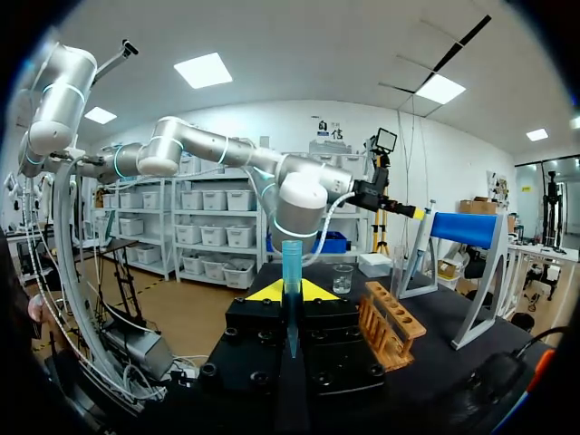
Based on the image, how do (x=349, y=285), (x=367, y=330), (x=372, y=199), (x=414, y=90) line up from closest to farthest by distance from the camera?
(x=367, y=330)
(x=372, y=199)
(x=349, y=285)
(x=414, y=90)

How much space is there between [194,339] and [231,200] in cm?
149.7

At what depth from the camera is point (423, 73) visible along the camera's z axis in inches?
56.17

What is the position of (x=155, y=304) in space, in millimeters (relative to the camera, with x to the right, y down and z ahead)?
(-1431, 963, 1411)

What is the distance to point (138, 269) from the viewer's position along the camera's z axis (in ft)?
7.109

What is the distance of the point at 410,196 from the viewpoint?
2.512 meters

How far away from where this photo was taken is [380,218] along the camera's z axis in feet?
7.750

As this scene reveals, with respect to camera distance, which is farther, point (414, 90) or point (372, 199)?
point (414, 90)

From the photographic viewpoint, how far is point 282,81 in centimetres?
206.0

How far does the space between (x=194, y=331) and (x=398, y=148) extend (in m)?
3.370

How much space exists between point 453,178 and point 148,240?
197.13 inches

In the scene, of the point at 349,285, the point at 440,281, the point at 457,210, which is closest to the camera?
the point at 349,285

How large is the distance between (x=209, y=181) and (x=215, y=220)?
0.543m

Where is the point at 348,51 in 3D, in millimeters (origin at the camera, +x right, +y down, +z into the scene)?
(569, -1679, 1409)

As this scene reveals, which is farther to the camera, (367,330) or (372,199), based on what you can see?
(372,199)

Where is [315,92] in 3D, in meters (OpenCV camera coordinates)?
(0.310, -1.685, 2.324)

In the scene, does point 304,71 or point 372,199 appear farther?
point 304,71

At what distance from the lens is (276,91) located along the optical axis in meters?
2.325

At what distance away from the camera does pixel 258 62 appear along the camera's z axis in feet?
5.432

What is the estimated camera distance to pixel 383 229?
2056 millimetres

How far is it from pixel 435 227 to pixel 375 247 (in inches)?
63.13

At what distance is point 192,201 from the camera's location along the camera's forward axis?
2.114 meters

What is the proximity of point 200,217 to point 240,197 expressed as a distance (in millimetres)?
887
